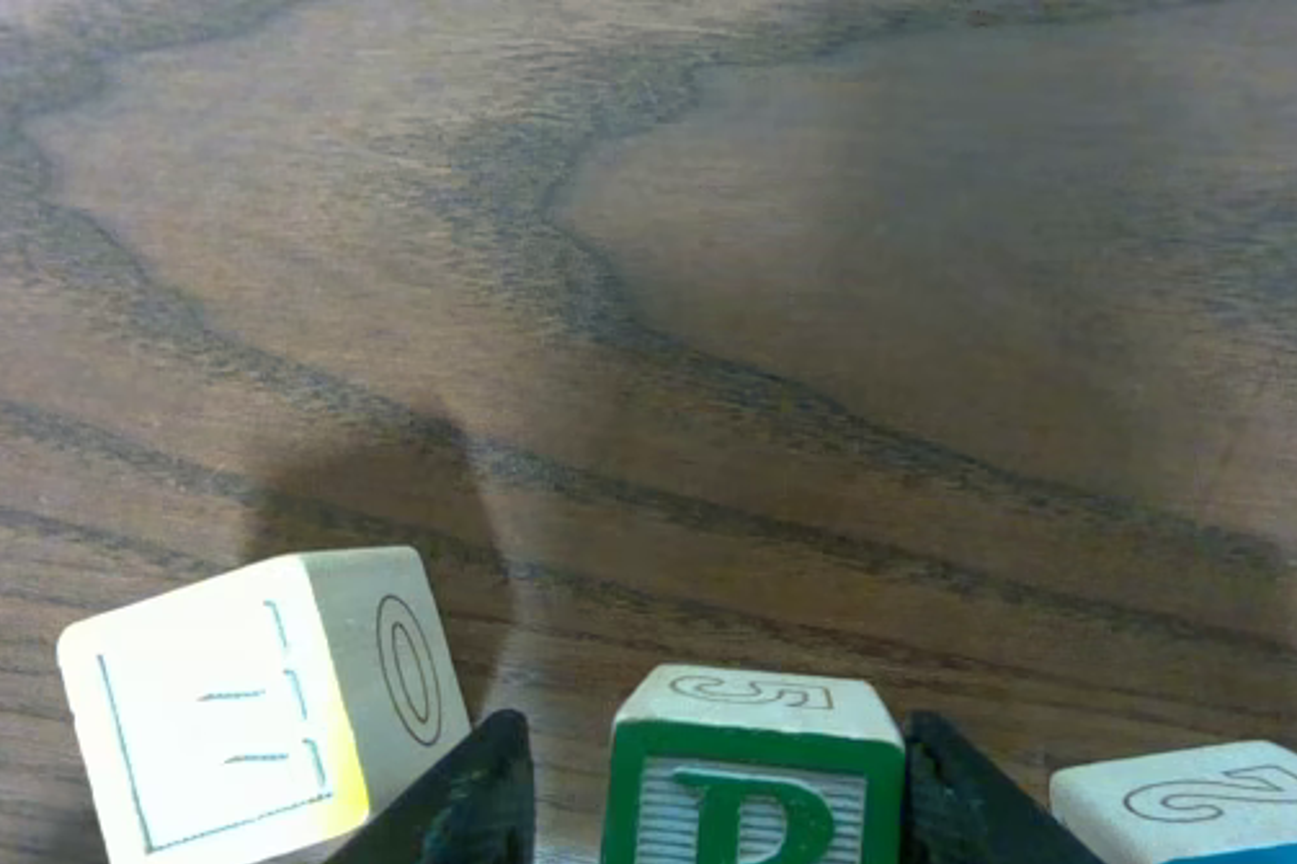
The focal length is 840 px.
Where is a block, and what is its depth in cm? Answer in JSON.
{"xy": [266, 700], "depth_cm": 8.8}
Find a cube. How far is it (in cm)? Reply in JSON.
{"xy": [1257, 839], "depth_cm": 8.2}
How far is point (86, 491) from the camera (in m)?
0.124
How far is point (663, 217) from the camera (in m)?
0.120
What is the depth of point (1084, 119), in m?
0.116
